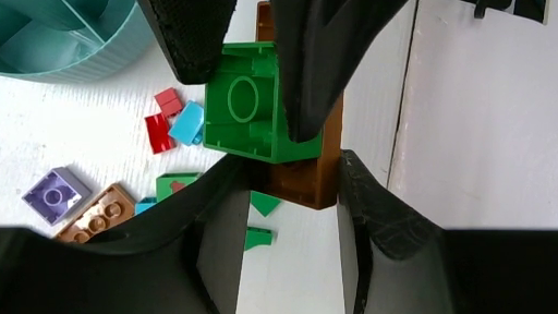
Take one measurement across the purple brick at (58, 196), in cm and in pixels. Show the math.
Real size ≈ 3.3 cm
Opposite edges: (42, 178), (71, 210)
Size in pixels = √((71 - 42)² + (210 - 178)²) = 43 px
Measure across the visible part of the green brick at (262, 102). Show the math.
Real size ≈ 3.1 cm
Opposite edges: (262, 43), (262, 160)
Size in pixels = 160 - 43 = 117 px
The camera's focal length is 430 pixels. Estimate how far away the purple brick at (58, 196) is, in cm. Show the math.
Distance from the camera = focal length × real size / size in pixels = 430 × 3.3 / 43 = 33.0 cm
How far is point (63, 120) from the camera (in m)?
0.35
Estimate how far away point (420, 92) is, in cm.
39.3
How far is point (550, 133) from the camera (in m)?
0.41
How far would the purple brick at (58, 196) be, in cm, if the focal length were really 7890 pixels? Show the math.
Distance from the camera = focal length × real size / size in pixels = 7890 × 3.3 / 43 = 605.5 cm
